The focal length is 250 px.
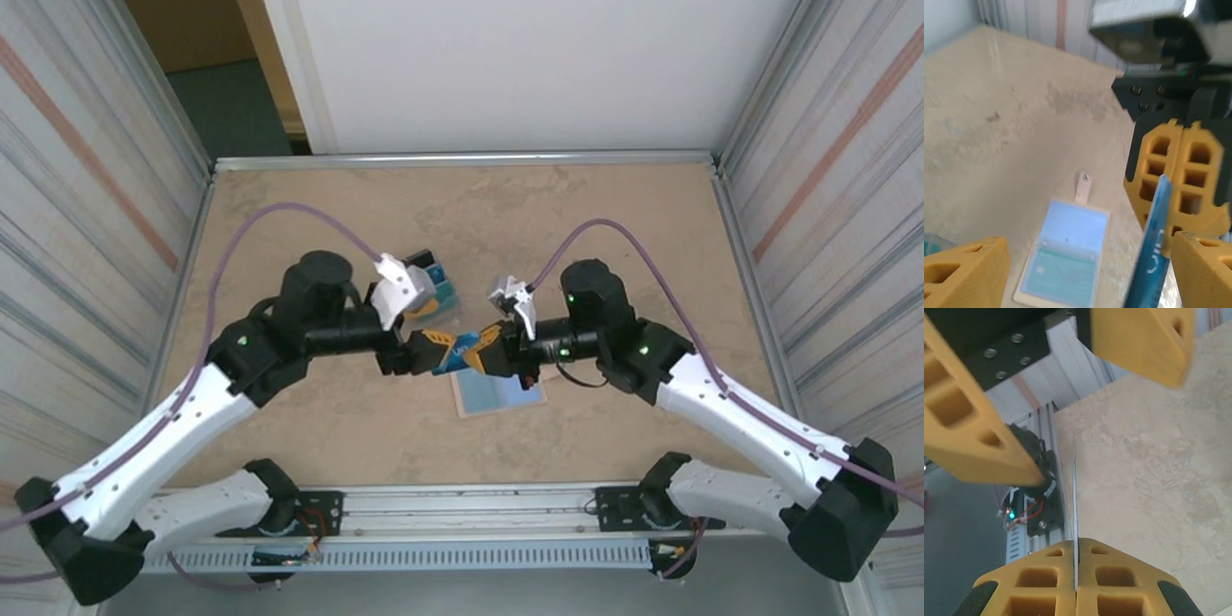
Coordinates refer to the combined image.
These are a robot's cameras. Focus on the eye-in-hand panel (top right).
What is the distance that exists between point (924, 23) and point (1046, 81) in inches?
15.70

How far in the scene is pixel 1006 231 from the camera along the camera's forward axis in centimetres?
38.3

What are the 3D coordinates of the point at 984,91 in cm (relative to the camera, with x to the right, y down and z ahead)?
(-21.5, -14.4, 57.7)

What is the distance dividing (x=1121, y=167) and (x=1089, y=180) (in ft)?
0.230

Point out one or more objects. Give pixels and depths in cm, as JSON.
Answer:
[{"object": "card holder", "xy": [1075, 225], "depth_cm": 39.4}, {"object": "teal card", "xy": [1062, 279], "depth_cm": 34.4}, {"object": "blue card", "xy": [1152, 250], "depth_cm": 11.1}]

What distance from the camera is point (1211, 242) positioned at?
78 millimetres

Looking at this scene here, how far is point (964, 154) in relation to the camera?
1.519 feet

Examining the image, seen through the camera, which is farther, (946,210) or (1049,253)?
(946,210)

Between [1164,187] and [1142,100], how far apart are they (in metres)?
0.059

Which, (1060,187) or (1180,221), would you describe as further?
(1060,187)

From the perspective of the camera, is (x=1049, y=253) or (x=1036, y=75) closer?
(x=1049, y=253)

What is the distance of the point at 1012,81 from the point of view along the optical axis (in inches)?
23.96

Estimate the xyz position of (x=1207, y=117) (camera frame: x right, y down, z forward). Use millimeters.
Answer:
(61, -17, 116)

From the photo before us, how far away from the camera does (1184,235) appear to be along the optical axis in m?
0.084

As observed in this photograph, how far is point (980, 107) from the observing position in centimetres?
54.4

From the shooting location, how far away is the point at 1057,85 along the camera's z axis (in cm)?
61.6

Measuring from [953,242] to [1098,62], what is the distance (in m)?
0.626

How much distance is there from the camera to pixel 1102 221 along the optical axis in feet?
1.321
